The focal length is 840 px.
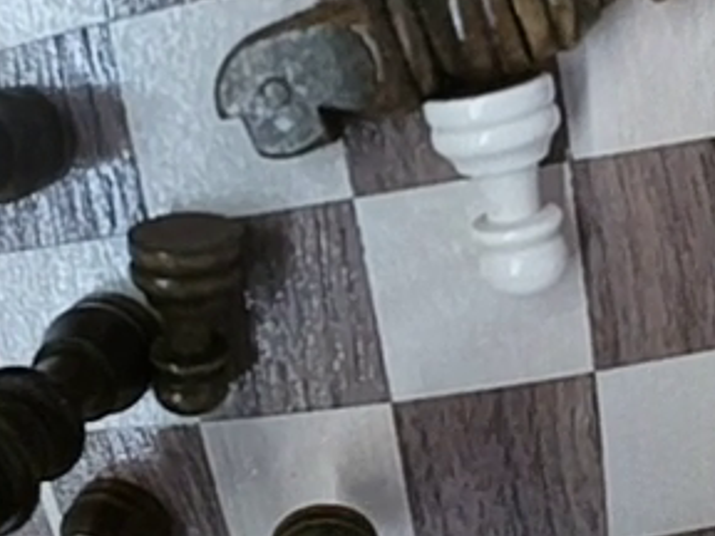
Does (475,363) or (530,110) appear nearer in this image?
(530,110)

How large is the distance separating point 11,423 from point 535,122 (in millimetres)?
69

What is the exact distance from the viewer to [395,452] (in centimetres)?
12.4

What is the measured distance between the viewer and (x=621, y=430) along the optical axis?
120mm

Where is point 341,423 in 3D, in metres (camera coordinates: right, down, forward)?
(-0.002, 0.023, 0.124)

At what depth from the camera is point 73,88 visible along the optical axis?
11.4cm

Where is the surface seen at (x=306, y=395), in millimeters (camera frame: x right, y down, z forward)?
(-7, 19, 123)

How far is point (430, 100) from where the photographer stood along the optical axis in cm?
9.9

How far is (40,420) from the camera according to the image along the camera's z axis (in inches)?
3.60

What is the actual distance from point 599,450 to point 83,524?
78mm

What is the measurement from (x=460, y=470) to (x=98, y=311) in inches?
2.28

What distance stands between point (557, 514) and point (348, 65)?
75 mm

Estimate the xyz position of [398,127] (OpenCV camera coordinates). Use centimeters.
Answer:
(0.5, -1.9, 11.1)

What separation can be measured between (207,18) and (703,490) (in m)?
0.102

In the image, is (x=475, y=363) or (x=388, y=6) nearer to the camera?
(x=388, y=6)

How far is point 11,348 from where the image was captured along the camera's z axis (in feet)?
0.417

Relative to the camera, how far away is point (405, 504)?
0.416ft

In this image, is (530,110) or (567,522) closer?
(530,110)

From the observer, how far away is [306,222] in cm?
11.6

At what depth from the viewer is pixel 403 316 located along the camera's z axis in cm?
11.8

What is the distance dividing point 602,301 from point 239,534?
0.068 m
